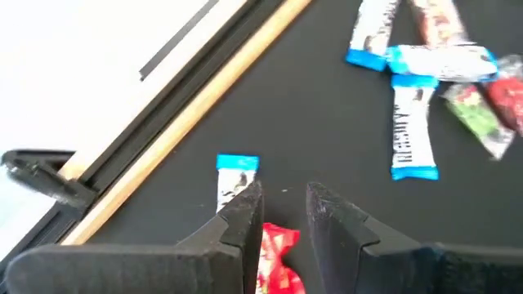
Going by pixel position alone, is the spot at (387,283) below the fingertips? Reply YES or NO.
YES.
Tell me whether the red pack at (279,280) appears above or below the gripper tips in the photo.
Below.
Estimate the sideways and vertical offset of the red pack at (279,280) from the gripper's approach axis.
2 mm to the right and 114 mm down.
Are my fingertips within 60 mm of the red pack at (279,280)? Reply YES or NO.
NO.
